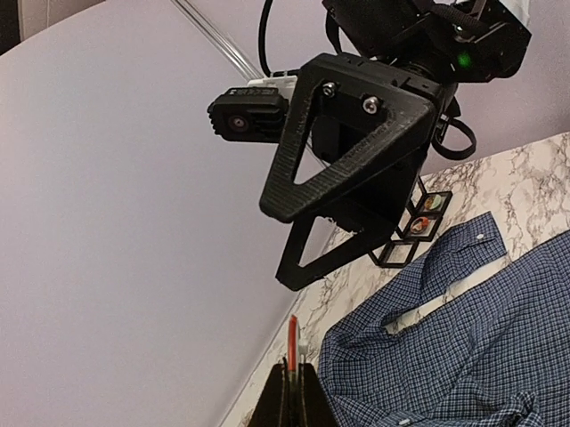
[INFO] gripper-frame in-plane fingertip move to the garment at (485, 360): right by 25 centimeters, down by 20 centimeters
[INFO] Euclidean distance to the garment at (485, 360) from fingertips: 35 centimeters
